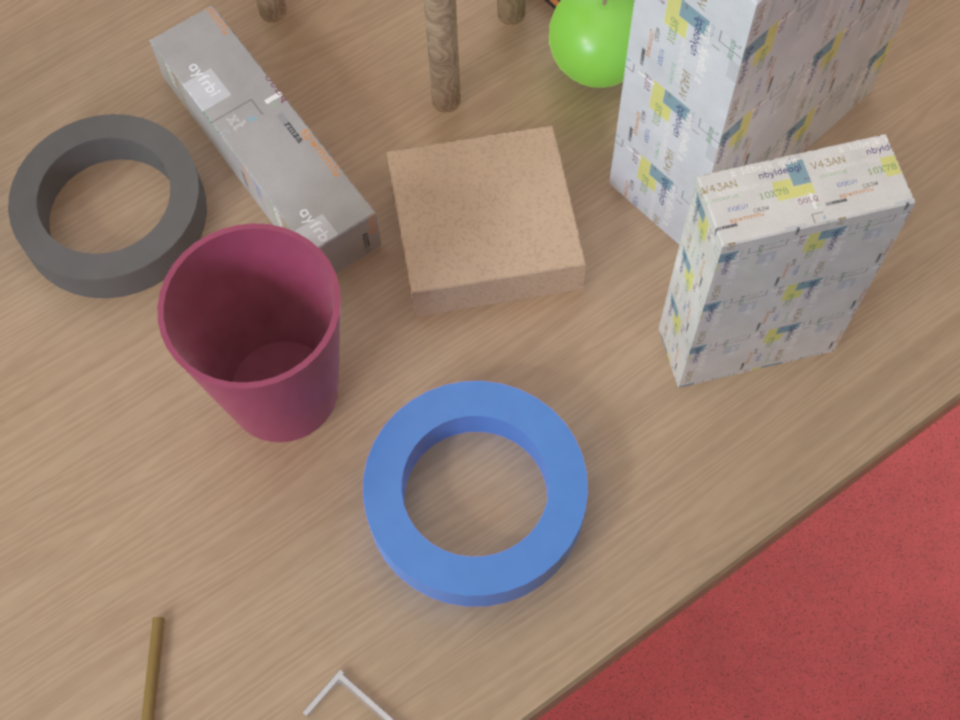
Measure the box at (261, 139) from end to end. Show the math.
Actual span ≈ 17.9 cm
Endpoints: (174, 27), (356, 259)
Apparent span = √((356 − 174)² + (259 − 27)²) = 295 px
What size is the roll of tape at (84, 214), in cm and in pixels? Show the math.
Actual span ≈ 10.6 cm
Endpoints: (18, 241), (197, 171)
Apparent span = √((197 − 18)² + (241 − 171)²) = 192 px
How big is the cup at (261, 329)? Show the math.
Actual span ≈ 8.5 cm
Endpoints: (203, 387), (329, 263)
Apparent span = √((329 − 203)² + (387 − 263)²) = 177 px
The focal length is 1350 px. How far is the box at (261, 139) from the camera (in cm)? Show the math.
Distance = focal length × actual span ÷ apparent span = 1350 × 17.9 ÷ 295 = 81.9 cm
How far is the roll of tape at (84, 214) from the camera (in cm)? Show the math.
Distance = focal length × actual span ÷ apparent span = 1350 × 10.6 ÷ 192 = 74.5 cm
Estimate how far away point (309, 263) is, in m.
0.669
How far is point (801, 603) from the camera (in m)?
1.305
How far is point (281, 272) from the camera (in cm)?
69.1
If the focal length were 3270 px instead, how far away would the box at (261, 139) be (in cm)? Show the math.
Distance = focal length × actual span ÷ apparent span = 3270 × 17.9 ÷ 295 = 198.4 cm
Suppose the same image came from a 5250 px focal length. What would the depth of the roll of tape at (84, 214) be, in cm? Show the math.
Distance = focal length × actual span ÷ apparent span = 5250 × 10.6 ÷ 192 = 289.8 cm
